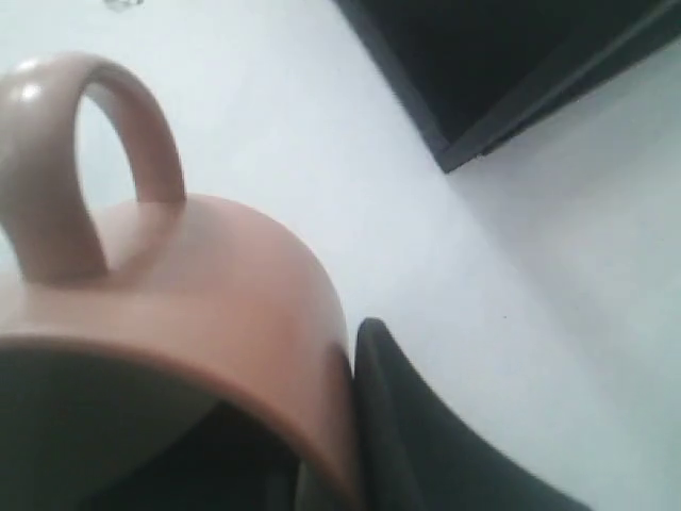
### Which one's nearer, the spot at (648, 415) or the spot at (586, 112)?
The spot at (648, 415) is closer to the camera.

### What's the distance between the spot at (457, 119) and the spot at (648, 415)? Answer in metres.
Best guess: 0.184 m.

### The spot at (383, 135) and the spot at (237, 118): distance? Answer in metres.
Around 0.081 m, point to point.

### How far back from the lens is the spot at (383, 135)? Answer in metres.
Roughly 0.297 m from the viewpoint.

